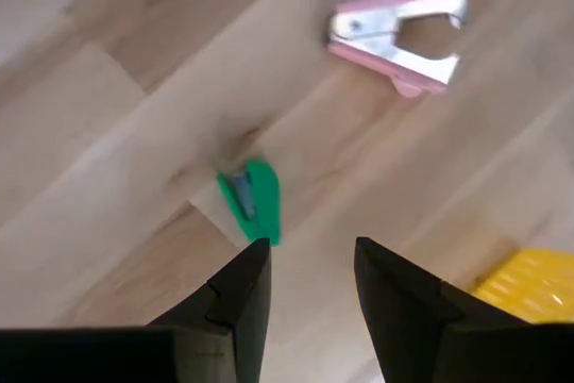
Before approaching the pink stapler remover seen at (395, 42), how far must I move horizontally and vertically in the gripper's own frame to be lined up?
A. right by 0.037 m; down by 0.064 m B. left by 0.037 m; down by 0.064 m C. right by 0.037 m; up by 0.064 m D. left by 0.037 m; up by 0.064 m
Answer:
C.
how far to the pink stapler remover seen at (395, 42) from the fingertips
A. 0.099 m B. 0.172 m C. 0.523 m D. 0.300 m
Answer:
A.
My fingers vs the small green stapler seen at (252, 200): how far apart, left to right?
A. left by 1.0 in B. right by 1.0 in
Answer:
A.
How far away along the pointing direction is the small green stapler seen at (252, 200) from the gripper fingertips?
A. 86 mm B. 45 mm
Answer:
B.
